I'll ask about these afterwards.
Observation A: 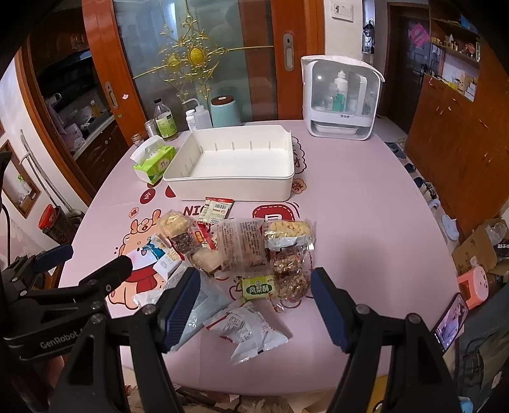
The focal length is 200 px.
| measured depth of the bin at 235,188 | 0.434 meters |
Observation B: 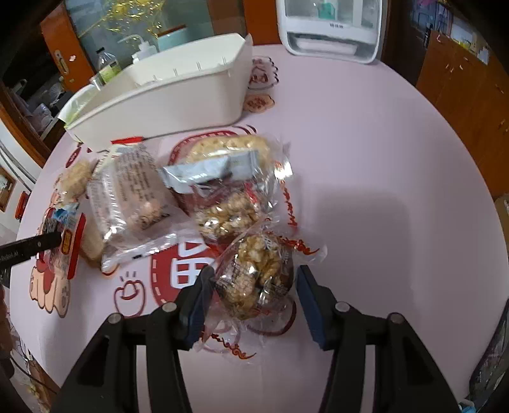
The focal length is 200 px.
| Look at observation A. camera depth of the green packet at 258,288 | 0.327 meters |
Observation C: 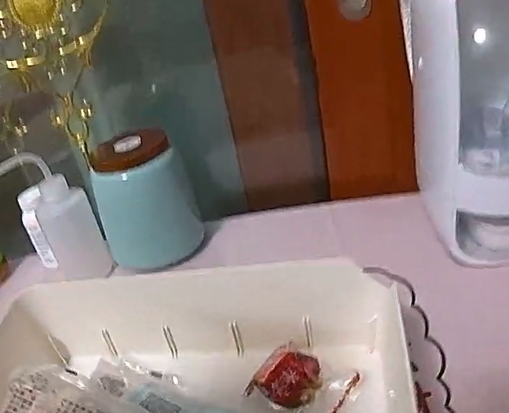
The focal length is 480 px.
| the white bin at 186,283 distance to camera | 0.367 meters |
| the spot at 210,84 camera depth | 0.570 meters |
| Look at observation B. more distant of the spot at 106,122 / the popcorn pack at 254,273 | The spot at 106,122 |
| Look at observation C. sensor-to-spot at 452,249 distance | 0.442 meters |
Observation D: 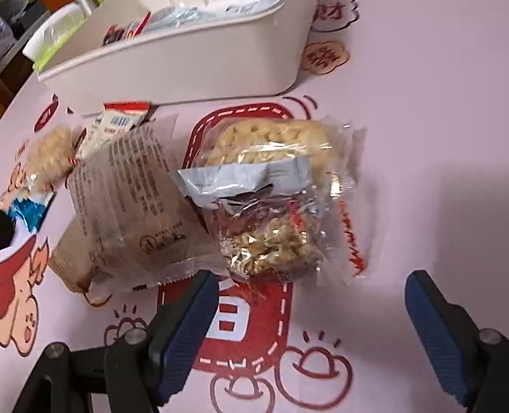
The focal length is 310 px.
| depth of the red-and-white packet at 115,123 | 0.286 meters |
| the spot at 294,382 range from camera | 0.151 meters |
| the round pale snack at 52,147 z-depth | 0.288 meters |
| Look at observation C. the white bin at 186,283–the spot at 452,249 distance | 0.258 meters |
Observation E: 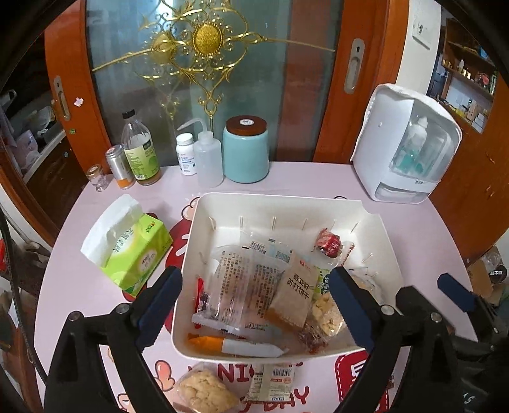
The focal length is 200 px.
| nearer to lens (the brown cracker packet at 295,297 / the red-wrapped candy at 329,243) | The brown cracker packet |
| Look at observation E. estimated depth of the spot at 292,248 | 0.353 meters |
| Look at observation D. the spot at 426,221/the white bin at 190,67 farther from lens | The white bin at 190,67 |
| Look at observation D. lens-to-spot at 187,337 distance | 0.089 meters |
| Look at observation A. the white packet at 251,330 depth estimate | 0.248 meters |
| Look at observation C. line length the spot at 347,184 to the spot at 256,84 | 0.171 meters |
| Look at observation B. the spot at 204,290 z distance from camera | 0.090 meters |
